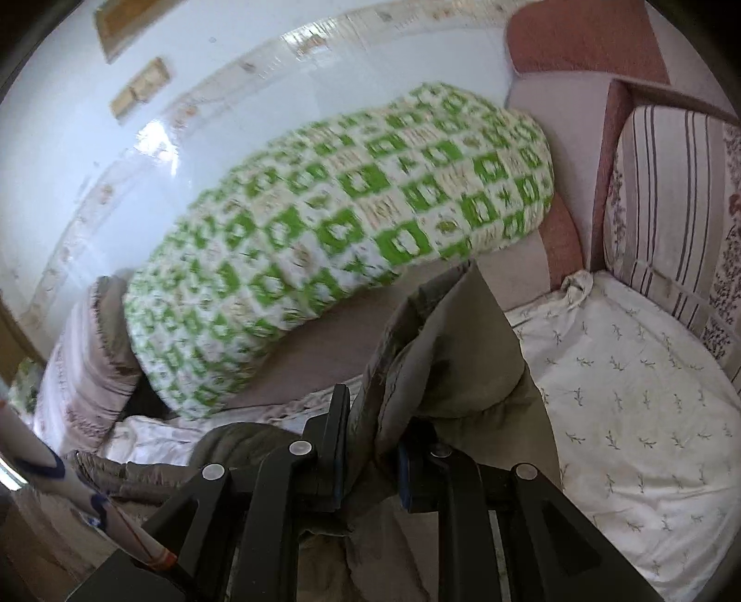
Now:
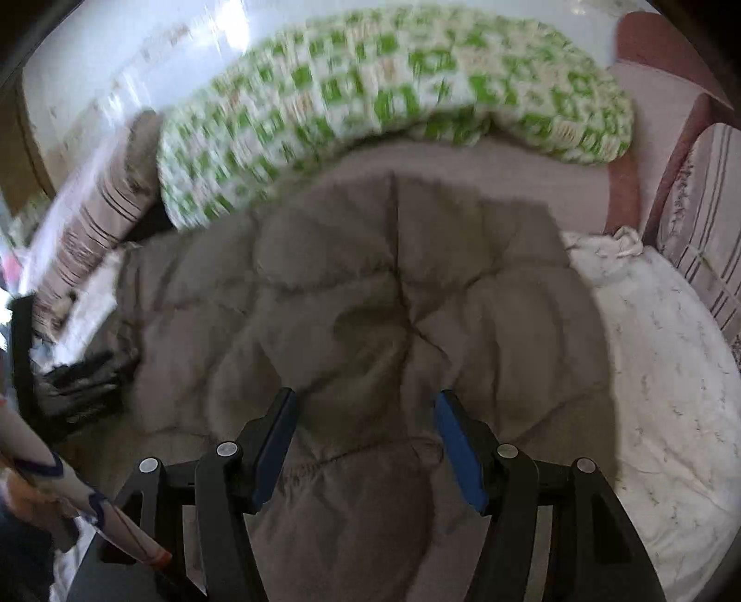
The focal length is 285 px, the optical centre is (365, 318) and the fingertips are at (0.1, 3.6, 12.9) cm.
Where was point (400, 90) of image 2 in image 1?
[320, 276]
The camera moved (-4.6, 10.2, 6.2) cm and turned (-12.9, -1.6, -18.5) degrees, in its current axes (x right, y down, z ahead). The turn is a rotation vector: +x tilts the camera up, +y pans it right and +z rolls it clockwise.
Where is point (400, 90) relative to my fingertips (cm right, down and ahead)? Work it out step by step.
Same point in image 1: (320, 276)
Lens distortion: too large to triangulate
Depth ≈ 20.5 cm
Right of the camera ≈ 3.3 cm
Down from the camera ≈ -21.6 cm
From the fingertips = (right, down, depth) - fingertips = (3.3, -21.6, 20.5) - (0.1, 3.6, 12.9) = (3.2, -25.2, 7.6) cm
Between the fingers? no
